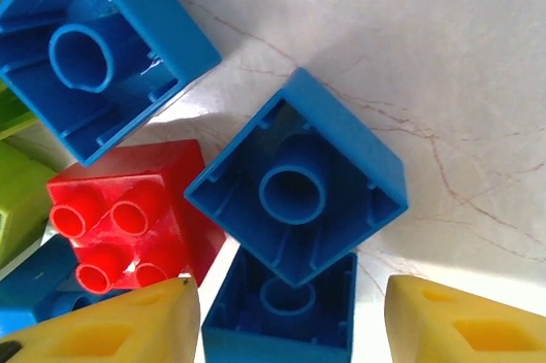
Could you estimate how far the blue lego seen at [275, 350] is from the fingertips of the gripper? 1.2 centimetres
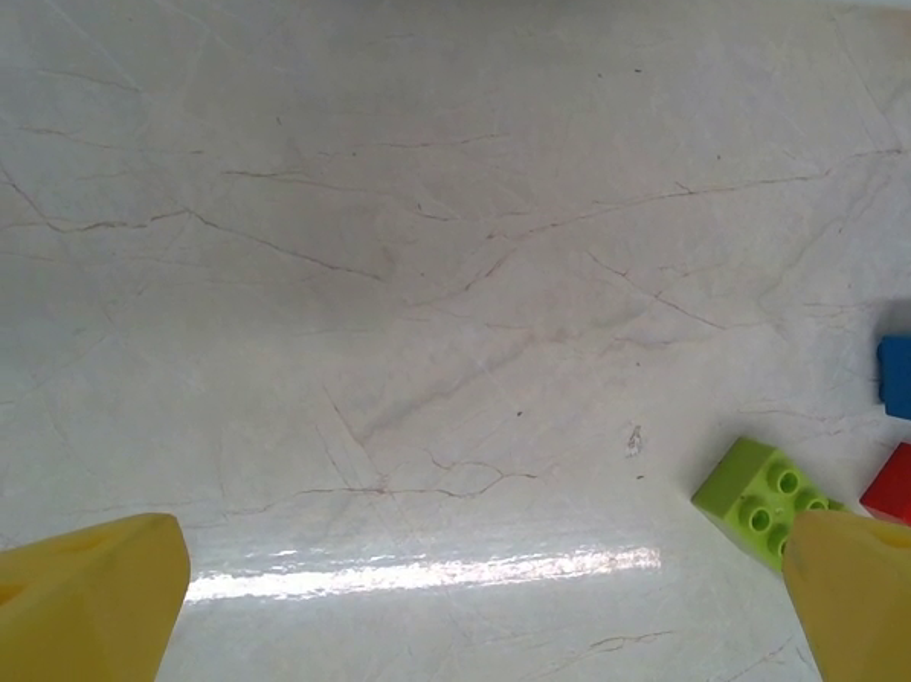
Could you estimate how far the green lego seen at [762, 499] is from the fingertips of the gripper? 14.7 centimetres
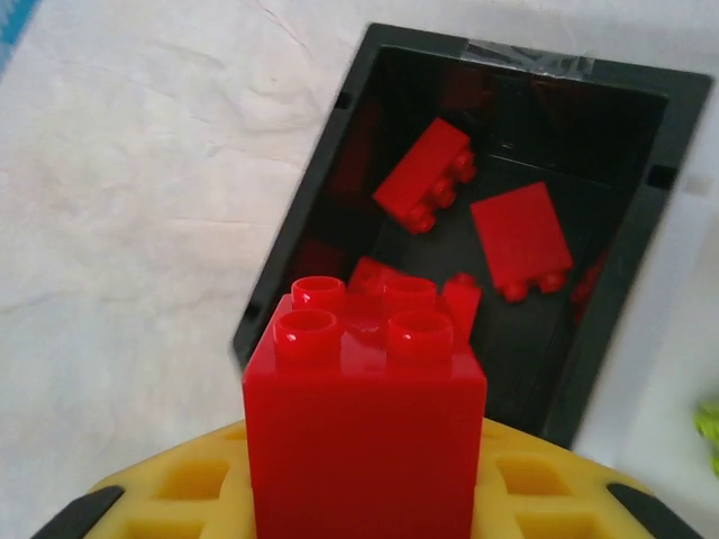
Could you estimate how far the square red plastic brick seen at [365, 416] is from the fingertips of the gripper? 4.1 centimetres
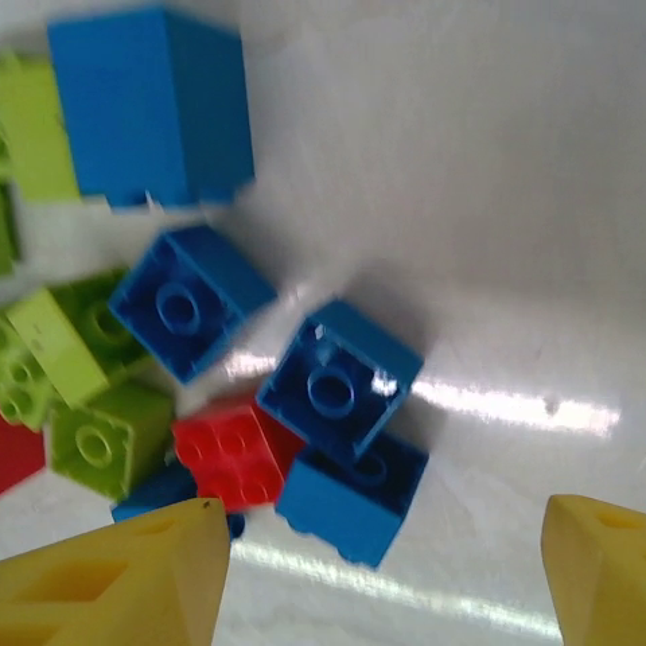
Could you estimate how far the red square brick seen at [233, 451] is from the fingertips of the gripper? 7.4 centimetres
